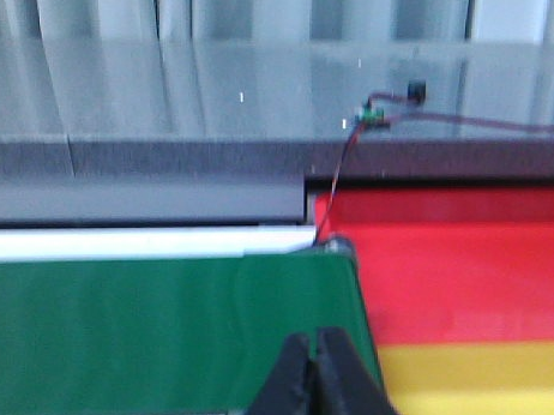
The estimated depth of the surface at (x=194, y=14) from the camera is 105.4 cm.
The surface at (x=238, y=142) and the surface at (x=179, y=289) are 22.1 cm apart.
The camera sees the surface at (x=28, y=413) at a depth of 27.7 cm.
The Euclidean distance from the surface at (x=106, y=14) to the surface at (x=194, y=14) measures 15.2 cm.
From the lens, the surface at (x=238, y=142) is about 55.4 cm away.
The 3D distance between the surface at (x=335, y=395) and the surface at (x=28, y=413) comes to 23.5 cm.
